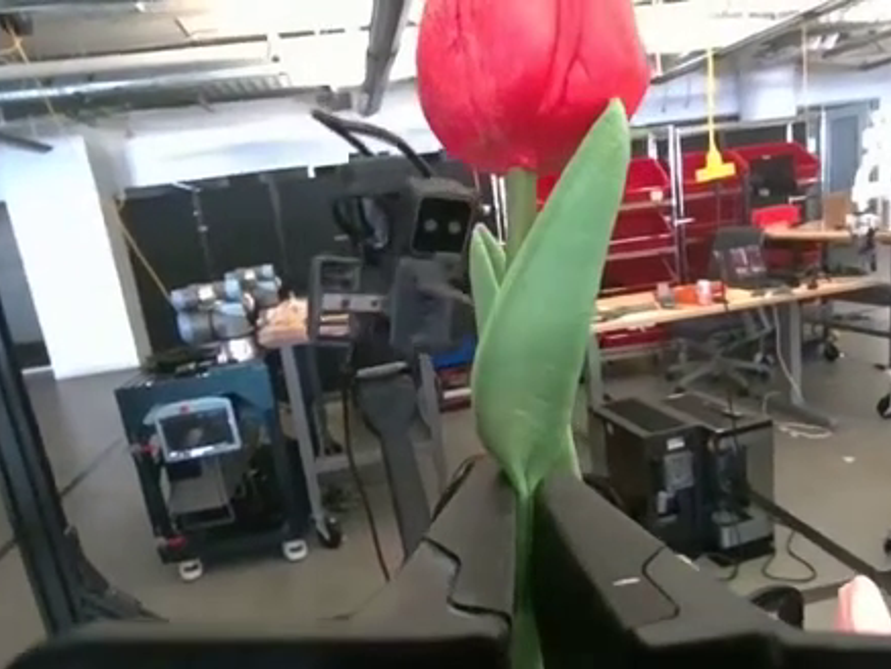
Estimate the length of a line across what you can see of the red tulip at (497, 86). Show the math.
Real size: about 3.6 cm
Edges: (418, 86), (645, 86)
Size in the image = 645 - 418 = 227 px
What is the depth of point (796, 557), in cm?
236.0
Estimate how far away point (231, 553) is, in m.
2.814
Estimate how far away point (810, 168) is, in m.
4.433
